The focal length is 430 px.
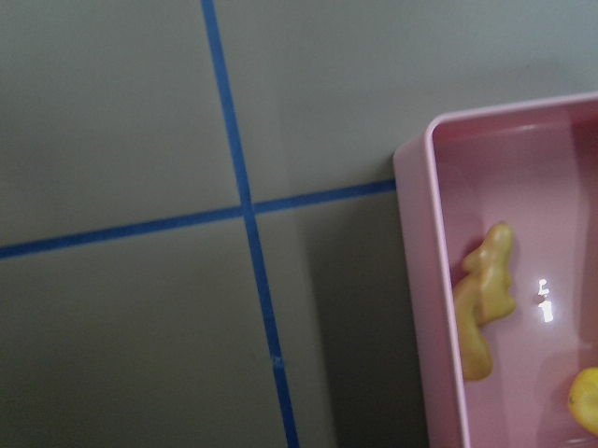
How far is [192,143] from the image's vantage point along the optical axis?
1.171ft

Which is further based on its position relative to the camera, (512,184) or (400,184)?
(512,184)

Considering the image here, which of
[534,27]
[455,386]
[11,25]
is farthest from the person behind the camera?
[534,27]

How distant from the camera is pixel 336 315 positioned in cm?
38.0

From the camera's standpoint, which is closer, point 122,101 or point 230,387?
point 122,101

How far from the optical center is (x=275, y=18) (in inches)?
13.90

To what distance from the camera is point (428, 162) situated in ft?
0.891

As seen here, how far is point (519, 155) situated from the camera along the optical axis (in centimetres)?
37.6

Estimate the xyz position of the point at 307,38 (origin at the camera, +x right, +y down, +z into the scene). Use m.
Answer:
(0.007, -0.154, 0.356)

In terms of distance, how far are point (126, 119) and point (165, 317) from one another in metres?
0.167

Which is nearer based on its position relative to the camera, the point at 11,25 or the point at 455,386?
the point at 455,386

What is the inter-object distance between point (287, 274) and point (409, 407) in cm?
16.5

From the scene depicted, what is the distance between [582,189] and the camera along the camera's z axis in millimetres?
383

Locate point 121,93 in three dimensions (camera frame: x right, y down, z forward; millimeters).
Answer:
(-143, -107, 349)

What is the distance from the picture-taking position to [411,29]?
0.362m

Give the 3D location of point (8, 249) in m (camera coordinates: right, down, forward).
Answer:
(-0.237, 0.019, 0.354)

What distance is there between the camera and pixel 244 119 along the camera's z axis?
0.359 meters

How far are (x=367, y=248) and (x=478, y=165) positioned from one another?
0.392 ft

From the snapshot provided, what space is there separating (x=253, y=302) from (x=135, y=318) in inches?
3.92

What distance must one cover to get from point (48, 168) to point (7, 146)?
36 mm

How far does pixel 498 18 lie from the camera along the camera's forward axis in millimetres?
367

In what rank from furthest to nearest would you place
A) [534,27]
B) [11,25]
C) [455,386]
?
[534,27] → [11,25] → [455,386]

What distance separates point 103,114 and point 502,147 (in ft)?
1.097
